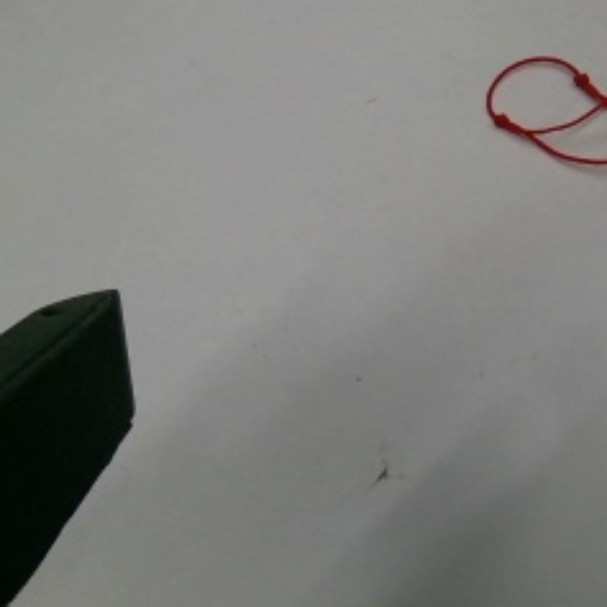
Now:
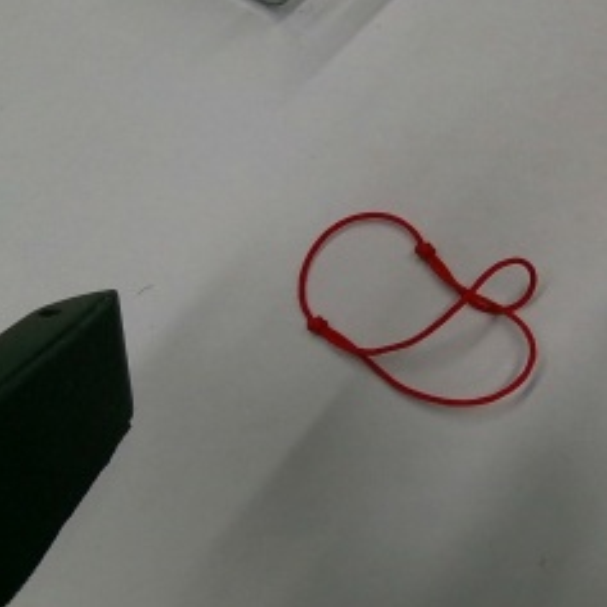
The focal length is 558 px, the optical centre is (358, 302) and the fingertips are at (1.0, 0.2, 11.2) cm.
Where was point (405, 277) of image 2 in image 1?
[565, 97]
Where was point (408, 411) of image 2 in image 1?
[561, 171]
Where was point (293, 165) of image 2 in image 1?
[481, 30]
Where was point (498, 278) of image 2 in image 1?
out of view
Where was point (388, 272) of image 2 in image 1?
[552, 94]
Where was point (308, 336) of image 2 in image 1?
[493, 128]
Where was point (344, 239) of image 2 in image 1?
[520, 76]
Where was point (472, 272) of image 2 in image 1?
out of view
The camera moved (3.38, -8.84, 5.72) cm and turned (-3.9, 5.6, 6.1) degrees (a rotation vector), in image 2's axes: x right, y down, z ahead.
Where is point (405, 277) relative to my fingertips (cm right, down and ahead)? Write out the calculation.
Same point in image 1: (565, 97)
Lens distortion: small
Without the rotation = (565, 97) rotated by (3.9, -5.6, -6.1) degrees = (485, 41)
Shift in y = 41 - 277 = -236 px
Pixels from centre = 41 - 302 = -261 px
Depth = (focal length * move down - pixels from centre * move ahead) / shift = (558 * (-8.84) - (-261) * 5.72) / (-236) = (-4932.72 - (-1492.92)) / (-236) = -3439.8 / (-236) = 14.6 cm
Right of the camera = (x - centre x) * depth / focal length = (405 - 358) * 14.6 / 558 = 1.2 cm
Down from the camera = (y - centre y) * depth / focal length = (277 - 302) * 14.6 / 558 = -0.7 cm
Offset = (right, down, depth) - fingertips = (1.2, -0.7, 14.6) - (1.0, 0.2, 11.2) = (0.2, -0.9, 3.4) cm
Would closing now pinch that exact spot? no
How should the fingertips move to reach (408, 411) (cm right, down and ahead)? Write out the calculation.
Same point in image 1: (561, 171)
Lens distortion: small
Without the rotation = (561, 171) rotated by (3.9, -5.6, -6.1) degrees = (488, 117)
Shift in y = 117 - 411 = -294 px
Pixels from centre = 117 - 302 = -185 px
Depth = (focal length * move down - pixels from centre * move ahead) / shift = (558 * (-8.84) - (-185) * 5.72) / (-294) = (-4932.72 - (-1058.2)) / (-294) = -3874.52 / (-294) = 13.2 cm
Right of the camera = (x - centre x) * depth / focal length = (408 - 358) * 13.2 / 558 = 1.2 cm
Down from the camera = (y - centre y) * depth / focal length = (411 - 302) * 13.2 / 558 = 2.6 cm
Offset = (right, down, depth) - fingertips = (1.2, 2.6, 13.2) - (1.0, 0.2, 11.2) = (0.2, 2.4, 2.0) cm
Would closing now pinch that exact spot? no
